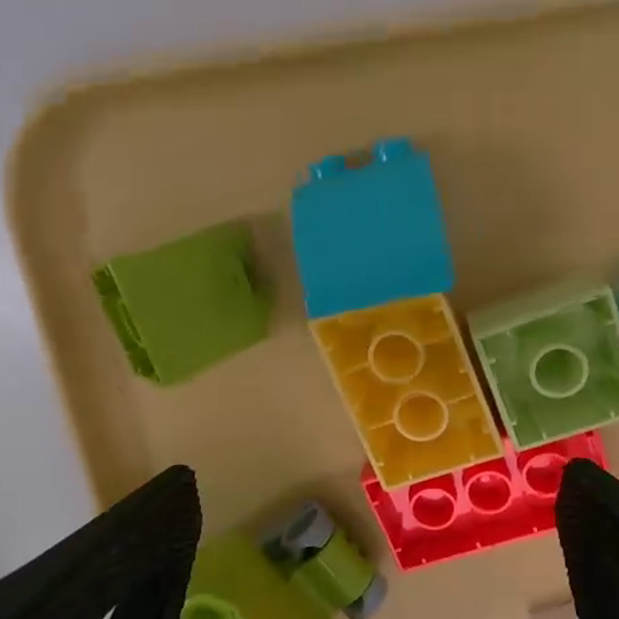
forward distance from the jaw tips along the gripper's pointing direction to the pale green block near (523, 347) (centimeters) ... 4.1
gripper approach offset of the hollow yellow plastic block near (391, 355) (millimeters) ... 42
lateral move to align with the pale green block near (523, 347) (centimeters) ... right by 3.6
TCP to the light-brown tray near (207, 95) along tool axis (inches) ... 3.2
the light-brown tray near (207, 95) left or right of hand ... left
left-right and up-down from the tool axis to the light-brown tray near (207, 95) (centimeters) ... left by 4.7; up by 6.1
